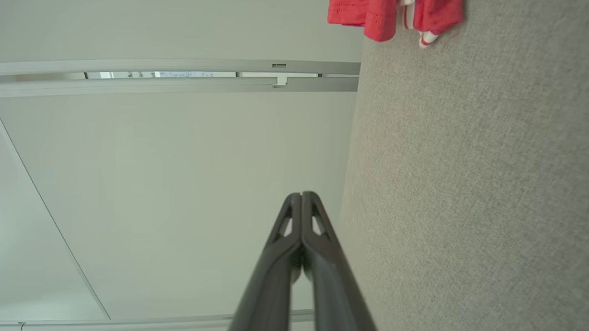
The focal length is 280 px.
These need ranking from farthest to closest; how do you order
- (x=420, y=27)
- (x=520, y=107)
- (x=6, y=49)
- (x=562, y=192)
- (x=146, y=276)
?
(x=146, y=276) > (x=6, y=49) > (x=420, y=27) > (x=520, y=107) > (x=562, y=192)

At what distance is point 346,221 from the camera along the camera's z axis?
1.537 feet

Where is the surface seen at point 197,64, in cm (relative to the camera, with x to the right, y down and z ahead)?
(-24.4, -25.5, 70.3)

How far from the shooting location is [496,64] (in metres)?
0.161

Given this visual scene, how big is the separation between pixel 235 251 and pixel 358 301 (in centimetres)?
102.1

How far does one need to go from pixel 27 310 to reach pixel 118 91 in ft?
3.762

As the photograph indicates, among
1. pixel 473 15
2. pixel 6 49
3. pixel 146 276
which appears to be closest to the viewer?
pixel 473 15

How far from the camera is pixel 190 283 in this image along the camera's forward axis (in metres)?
1.076

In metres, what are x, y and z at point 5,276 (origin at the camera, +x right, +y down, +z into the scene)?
(-1.135, 0.434, 1.005)

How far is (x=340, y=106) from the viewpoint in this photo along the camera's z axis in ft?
2.557

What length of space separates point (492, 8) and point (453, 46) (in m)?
0.036

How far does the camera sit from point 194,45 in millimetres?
686

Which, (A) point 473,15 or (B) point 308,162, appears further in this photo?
(B) point 308,162

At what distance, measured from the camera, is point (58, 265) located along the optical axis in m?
0.992

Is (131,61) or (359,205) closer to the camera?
(359,205)

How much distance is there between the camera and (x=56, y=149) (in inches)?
30.65

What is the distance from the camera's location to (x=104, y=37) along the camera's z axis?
2.167 feet

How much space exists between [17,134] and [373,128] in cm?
96.7

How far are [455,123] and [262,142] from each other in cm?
65.5

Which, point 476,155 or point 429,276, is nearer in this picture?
point 476,155

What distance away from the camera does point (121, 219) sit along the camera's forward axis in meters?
0.910

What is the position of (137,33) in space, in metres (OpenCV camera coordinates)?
(-0.376, -0.317, 0.662)

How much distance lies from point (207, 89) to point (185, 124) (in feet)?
0.402
